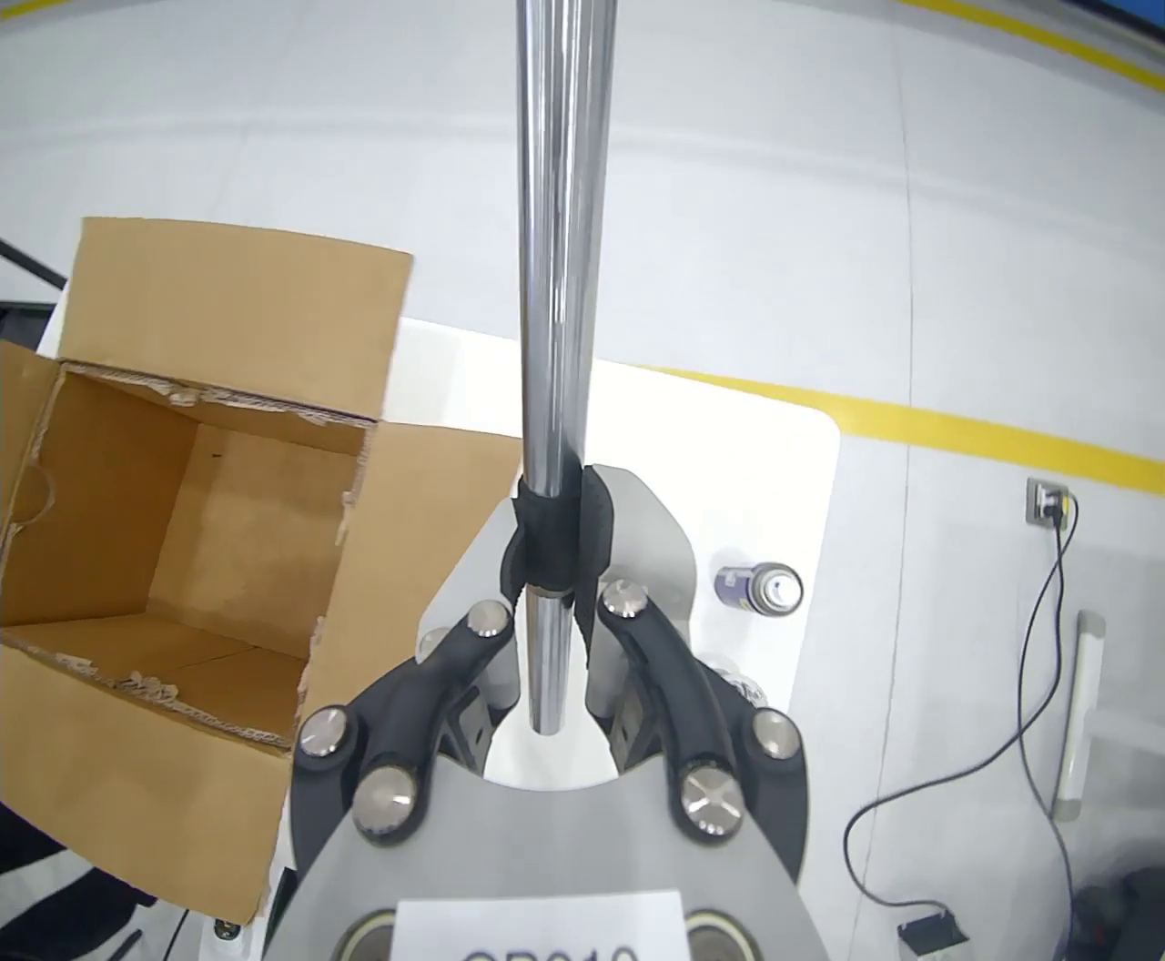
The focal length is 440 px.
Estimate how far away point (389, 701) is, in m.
0.072
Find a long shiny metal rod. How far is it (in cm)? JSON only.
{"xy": [557, 273], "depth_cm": 8.5}
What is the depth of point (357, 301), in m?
0.305
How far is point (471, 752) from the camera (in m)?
0.079
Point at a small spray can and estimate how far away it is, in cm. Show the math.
Location: (758, 586)
Opposite edges: (758, 563), (758, 613)
Span in the image = 613 - 563 = 50 px
Real span ≈ 4.1 cm
Distance = focal length × real span / span in the image = 440 × 4.1 / 50 = 36.1 cm
